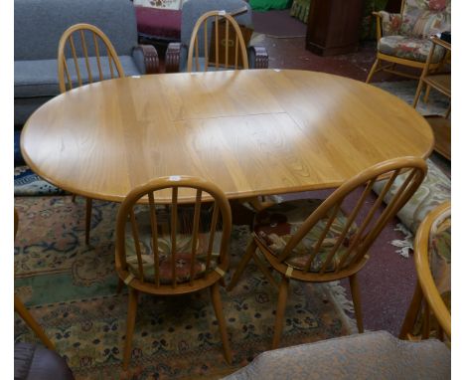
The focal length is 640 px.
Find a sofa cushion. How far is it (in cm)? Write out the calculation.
Position in the image: (48, 75)
Endpoints: (15, 82), (135, 65)
Size in the image = √((135 − 15)² + (82 − 65)²) = 121 px
Real size ≈ 61.9 cm
Distance = focal length × real size ÷ size in the image = 640 × 61.9 ÷ 121 = 327.4 cm
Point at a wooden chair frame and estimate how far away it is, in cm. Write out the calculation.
Position in the image: (68, 79)
Endpoints: (83, 23), (87, 244)
Size in the image = √((87 − 83)² + (244 − 23)²) = 221 px
Real size ≈ 94.4 cm
Distance = focal length × real size ÷ size in the image = 640 × 94.4 ÷ 221 = 273.4 cm
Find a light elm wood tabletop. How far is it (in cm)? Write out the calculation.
Position in the image: (221, 132)
Endpoints: (21, 138), (429, 126)
Size in the image = √((429 − 21)² + (138 − 126)²) = 408 px
Real size ≈ 147.2 cm
Distance = focal length × real size ÷ size in the image = 640 × 147.2 ÷ 408 = 230.9 cm
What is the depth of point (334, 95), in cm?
262.8
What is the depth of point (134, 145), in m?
2.220
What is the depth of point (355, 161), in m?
2.205
